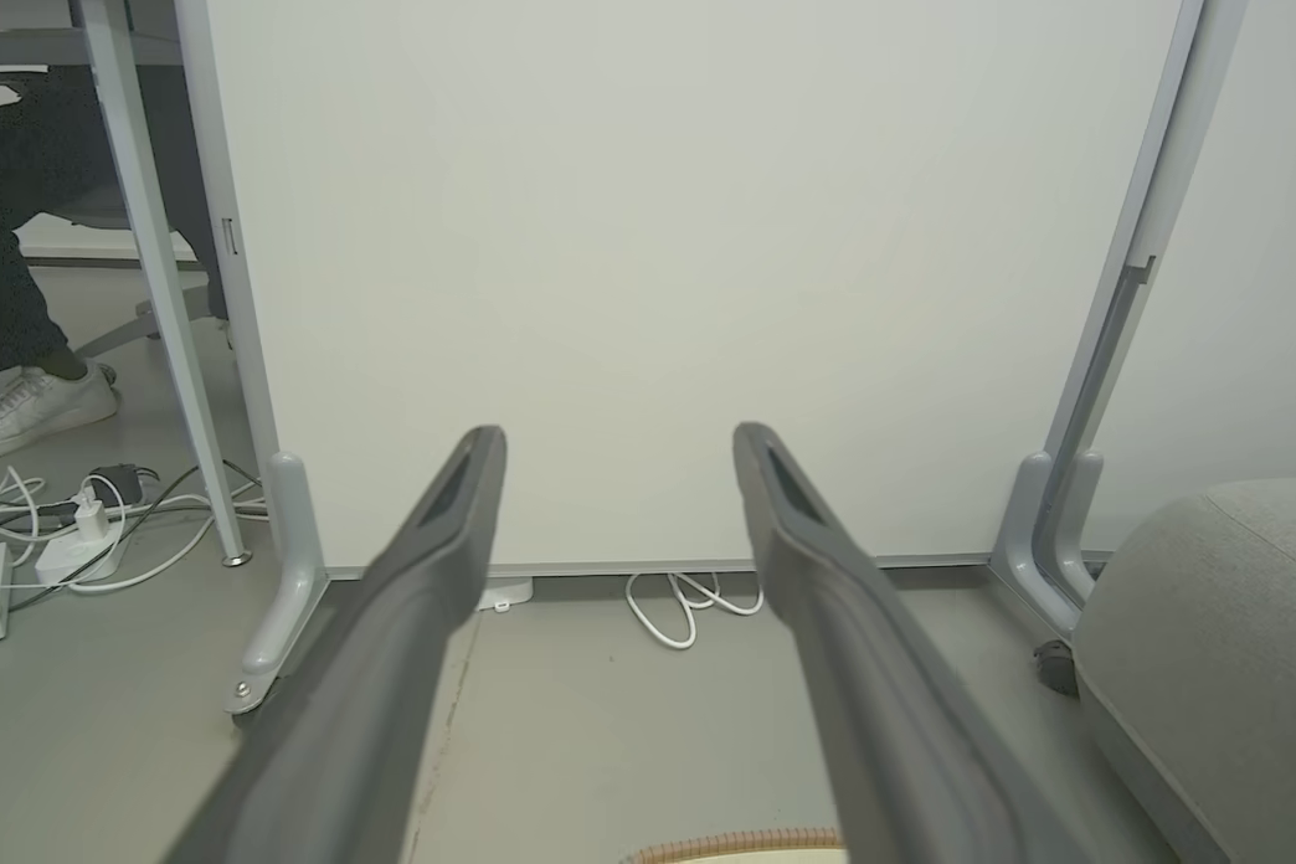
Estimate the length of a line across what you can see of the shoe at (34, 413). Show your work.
True size ≈ 14.4 cm
Edges: (20, 372), (43, 437)
Apparent size = √((43 - 20)² + (437 - 372)²) = 69 px
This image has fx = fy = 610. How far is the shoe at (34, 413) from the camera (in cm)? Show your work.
Distance = focal length × true size / apparent size = 610 × 14.4 / 69 = 127.3 cm
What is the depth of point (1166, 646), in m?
0.516
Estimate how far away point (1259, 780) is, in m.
0.422
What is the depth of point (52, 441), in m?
1.256
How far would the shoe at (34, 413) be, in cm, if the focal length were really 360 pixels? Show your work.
Distance = focal length × true size / apparent size = 360 × 14.4 / 69 = 75.1 cm
